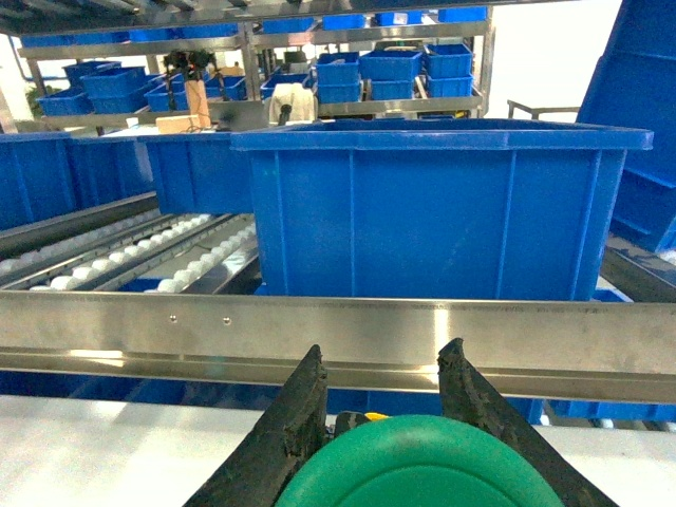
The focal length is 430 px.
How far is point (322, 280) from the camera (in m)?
0.41
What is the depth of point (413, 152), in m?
0.36
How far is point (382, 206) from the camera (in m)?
0.38
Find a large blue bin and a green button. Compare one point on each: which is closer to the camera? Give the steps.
Large blue bin: at (433, 210), depth ≈ 37.3 cm
Green button: at (423, 465), depth ≈ 6.6 cm
Depths: 6.6 < 37.3
Closer to the camera: green button
